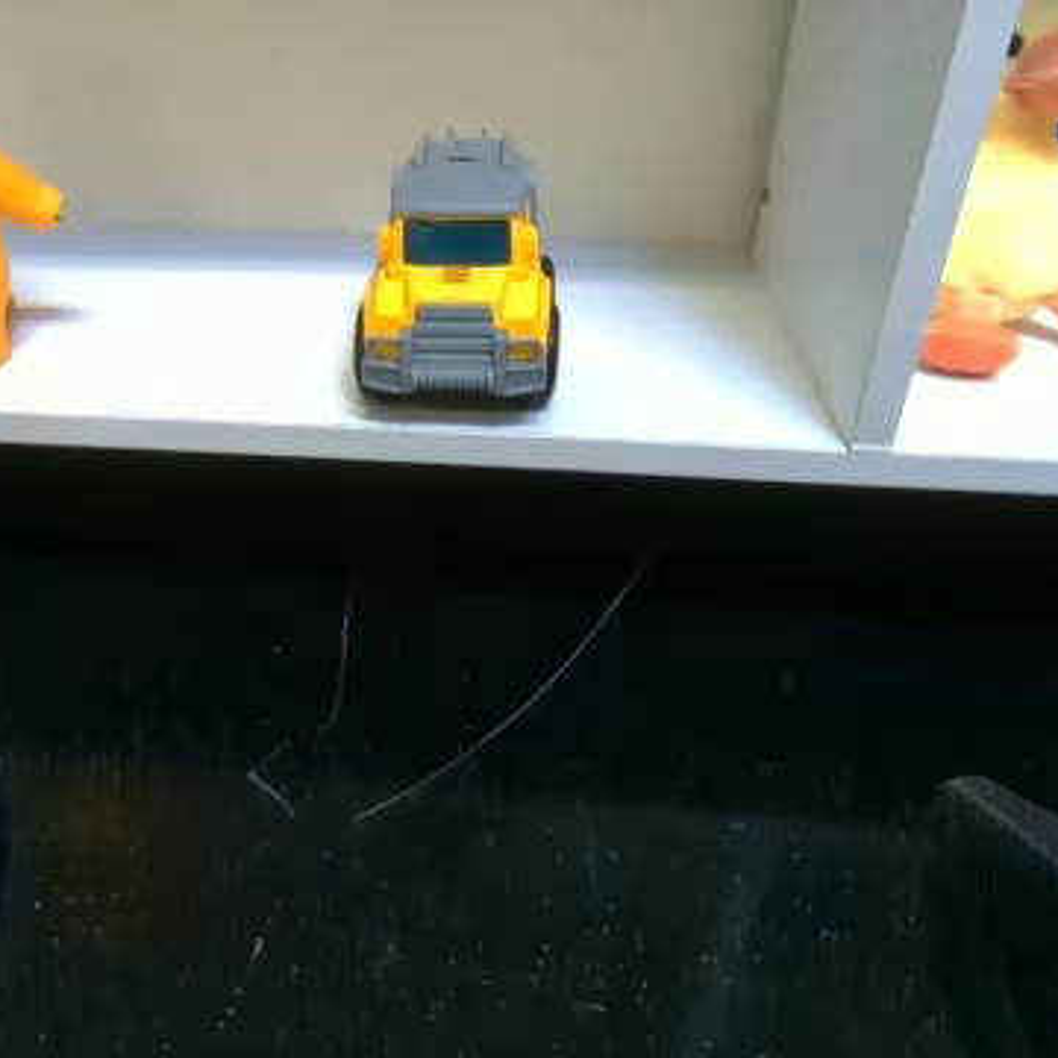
If I'm facing the camera, should I look to my right or left of the plush duck located at (1018, 239) to find the toy truck located at (456, 318)?
right

To find the toy truck located at (456, 318) in the image after spotting the plush duck located at (1018, 239), should I look right or left?
left

